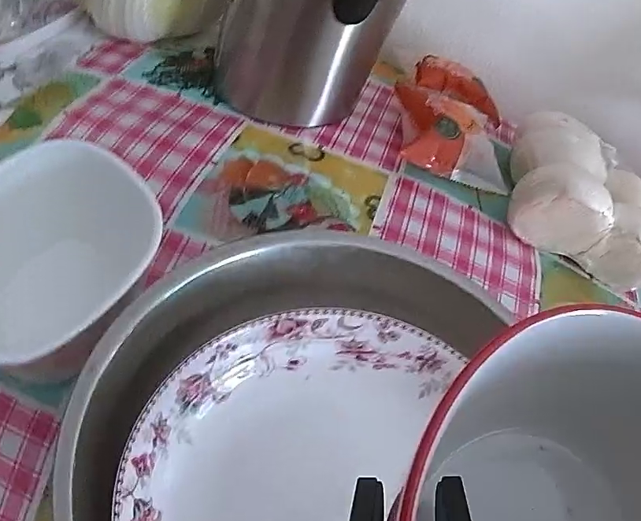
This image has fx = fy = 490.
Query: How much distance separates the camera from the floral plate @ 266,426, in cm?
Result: 19.8 cm.
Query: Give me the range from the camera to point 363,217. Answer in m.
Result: 0.325 m.
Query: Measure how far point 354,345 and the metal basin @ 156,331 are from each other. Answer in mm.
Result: 86 mm.
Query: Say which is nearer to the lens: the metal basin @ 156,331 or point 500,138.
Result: The metal basin @ 156,331.
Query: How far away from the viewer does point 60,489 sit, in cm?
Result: 13.4 cm.
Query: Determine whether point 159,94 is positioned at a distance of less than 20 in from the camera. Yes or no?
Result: Yes.
